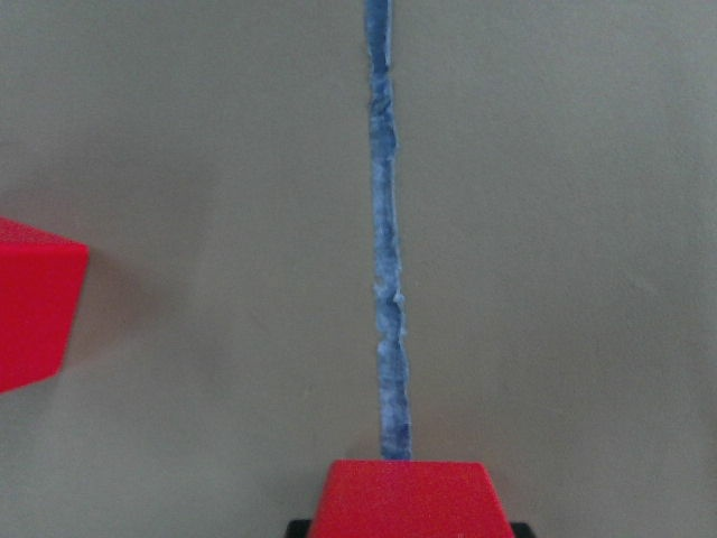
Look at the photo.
shallower of point [691, 161] and point [121, 303]: Point [691, 161]
nearer item, point [90, 501] vs point [35, 284]: Point [35, 284]
point [312, 68] depth estimate: 0.17m
point [436, 72] camera range: 0.17m
depth at point [480, 381]: 0.17m
